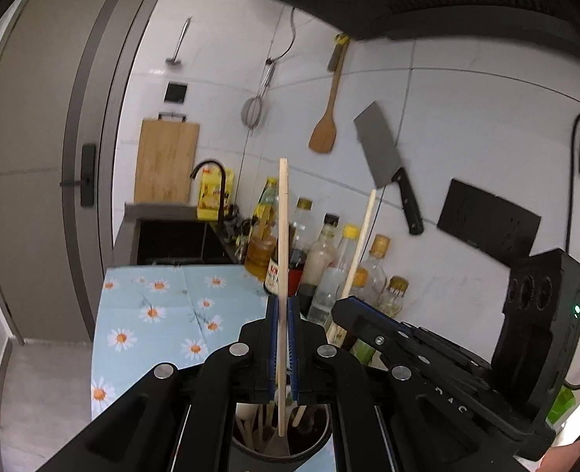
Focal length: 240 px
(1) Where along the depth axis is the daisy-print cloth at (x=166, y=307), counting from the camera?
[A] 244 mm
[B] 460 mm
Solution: B
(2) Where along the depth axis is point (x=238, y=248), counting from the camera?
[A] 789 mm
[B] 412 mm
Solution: A
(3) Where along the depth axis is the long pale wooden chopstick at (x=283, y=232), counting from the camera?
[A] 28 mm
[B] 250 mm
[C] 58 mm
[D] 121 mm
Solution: D
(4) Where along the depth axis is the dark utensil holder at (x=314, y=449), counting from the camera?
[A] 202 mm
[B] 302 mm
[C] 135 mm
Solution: C
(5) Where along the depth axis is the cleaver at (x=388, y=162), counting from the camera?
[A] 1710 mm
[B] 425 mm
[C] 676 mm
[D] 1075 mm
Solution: B
